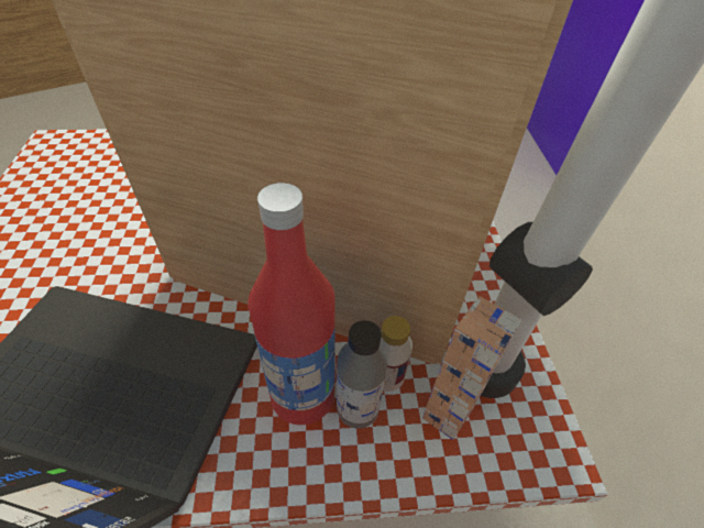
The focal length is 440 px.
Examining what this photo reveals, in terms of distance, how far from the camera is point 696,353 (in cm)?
72.4

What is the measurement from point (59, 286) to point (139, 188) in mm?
220

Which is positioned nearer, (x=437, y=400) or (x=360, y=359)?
(x=360, y=359)

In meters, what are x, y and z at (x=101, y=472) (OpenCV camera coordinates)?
(-0.255, 0.212, 0.451)

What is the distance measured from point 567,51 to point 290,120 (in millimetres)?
1847

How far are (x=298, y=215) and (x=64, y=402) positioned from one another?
394 millimetres

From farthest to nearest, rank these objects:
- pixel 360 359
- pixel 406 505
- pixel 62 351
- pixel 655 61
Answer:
pixel 62 351, pixel 406 505, pixel 360 359, pixel 655 61

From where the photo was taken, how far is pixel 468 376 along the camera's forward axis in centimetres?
40.3

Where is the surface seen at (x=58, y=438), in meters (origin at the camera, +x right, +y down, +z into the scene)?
(-0.312, 0.186, 0.471)

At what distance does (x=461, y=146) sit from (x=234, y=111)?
0.196 m

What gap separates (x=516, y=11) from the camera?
260 mm

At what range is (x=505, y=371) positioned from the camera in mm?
516

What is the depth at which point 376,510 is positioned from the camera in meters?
0.447

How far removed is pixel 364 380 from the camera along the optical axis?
418 mm

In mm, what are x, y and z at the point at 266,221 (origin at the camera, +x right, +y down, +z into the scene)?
(-58, -29, 304)

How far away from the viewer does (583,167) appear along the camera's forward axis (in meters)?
0.317

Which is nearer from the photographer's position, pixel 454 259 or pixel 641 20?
pixel 641 20

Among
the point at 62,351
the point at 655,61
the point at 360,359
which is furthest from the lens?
the point at 62,351

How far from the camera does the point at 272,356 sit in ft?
1.302

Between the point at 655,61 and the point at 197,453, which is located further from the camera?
the point at 197,453

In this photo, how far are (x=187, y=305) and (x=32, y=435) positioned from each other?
218 mm

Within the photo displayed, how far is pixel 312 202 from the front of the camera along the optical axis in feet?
1.409

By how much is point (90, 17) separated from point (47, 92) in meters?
2.393
